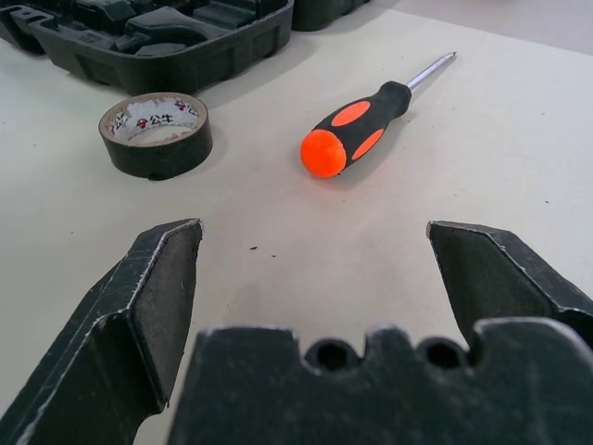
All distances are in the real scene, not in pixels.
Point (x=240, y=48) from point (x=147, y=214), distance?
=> 13.8 cm.
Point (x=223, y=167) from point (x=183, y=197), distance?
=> 2.8 cm.
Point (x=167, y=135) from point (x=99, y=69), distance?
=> 7.4 cm.
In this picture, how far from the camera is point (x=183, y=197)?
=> 17.5 cm.
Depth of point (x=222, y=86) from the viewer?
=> 24.9 cm.
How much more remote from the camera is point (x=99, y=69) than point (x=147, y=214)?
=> 6.3 cm.
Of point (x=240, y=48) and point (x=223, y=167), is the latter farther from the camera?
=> Nope.
